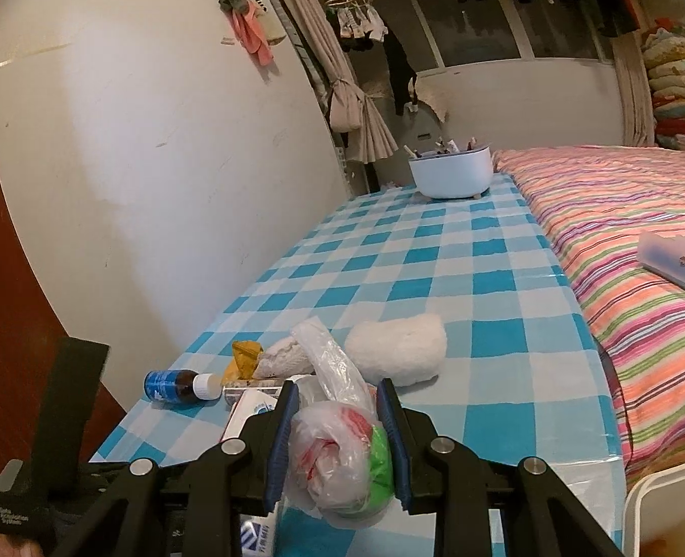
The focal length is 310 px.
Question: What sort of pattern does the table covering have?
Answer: Blue and white checks

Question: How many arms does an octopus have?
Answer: An octopus has eight arms.

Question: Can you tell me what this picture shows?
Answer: A black gripper holds a small plastic bag over a long covered table in a bedroom, with a bed alongside and clothes hanging near the window.

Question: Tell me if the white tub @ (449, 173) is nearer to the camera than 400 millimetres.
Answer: no

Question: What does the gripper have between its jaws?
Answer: A bundled clear plastic bag with red and green on it

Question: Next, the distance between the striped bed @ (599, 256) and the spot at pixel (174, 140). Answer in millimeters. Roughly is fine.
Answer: 925 millimetres

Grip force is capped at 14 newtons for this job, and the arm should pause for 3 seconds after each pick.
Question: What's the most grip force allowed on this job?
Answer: The grip force is capped at 14 newtons.

